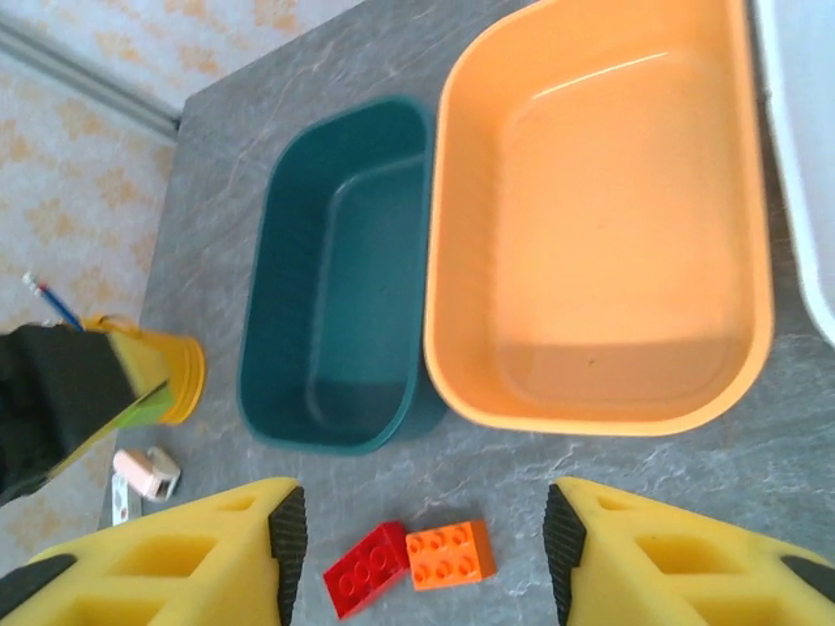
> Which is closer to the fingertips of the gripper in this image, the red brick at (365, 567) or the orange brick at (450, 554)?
the orange brick
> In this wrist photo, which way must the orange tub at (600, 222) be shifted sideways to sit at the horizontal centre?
left
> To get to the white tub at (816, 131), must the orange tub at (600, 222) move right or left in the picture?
right
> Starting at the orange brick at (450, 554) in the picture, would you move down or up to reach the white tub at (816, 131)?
up
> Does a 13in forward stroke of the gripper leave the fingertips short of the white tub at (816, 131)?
no
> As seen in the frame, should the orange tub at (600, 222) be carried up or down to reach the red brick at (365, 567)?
down
